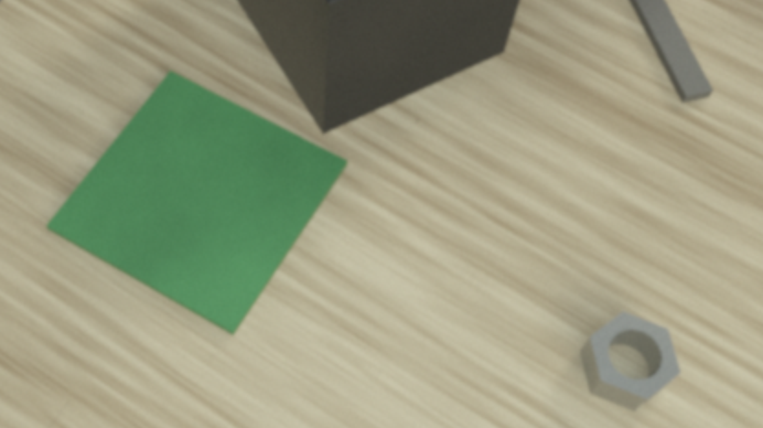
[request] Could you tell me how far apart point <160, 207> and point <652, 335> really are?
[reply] 17 centimeters
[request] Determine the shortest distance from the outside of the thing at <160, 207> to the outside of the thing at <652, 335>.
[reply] 10 centimeters
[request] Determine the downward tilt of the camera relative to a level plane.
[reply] 62 deg
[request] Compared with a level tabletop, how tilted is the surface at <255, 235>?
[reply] 0 deg
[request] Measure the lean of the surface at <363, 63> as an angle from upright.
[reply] 0 deg
